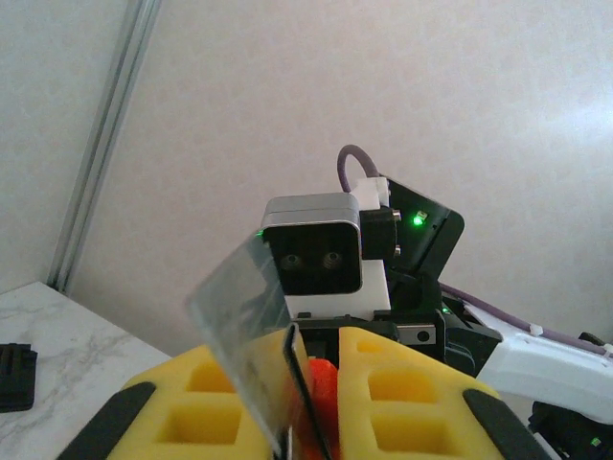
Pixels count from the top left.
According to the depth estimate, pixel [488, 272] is 26.5 inches from the camera.
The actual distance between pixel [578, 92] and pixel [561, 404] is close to 20.2 inches.
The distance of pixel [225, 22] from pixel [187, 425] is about 29.2 inches.
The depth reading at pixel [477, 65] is 24.1 inches.
